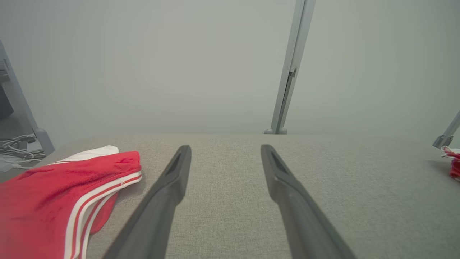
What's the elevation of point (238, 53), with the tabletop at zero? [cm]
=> Measured up from the tabletop, point (238, 53) is at 18.3 centimeters.
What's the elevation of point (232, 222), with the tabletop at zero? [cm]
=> Measured up from the tabletop, point (232, 222) is at 0.0 centimeters.
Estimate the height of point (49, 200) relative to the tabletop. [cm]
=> Relative to the tabletop, the height of point (49, 200) is 4.4 centimeters.
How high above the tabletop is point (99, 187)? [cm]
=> Relative to the tabletop, the height of point (99, 187) is 3.4 centimeters.
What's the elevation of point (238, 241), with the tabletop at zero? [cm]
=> Measured up from the tabletop, point (238, 241) is at 0.0 centimeters.
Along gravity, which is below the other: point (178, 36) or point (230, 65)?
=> The one that's lower is point (230, 65).
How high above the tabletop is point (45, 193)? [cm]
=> Measured up from the tabletop, point (45, 193) is at 5.3 centimeters.
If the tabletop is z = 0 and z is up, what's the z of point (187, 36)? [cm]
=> Relative to the tabletop, the height of point (187, 36) is 22.3 centimeters.
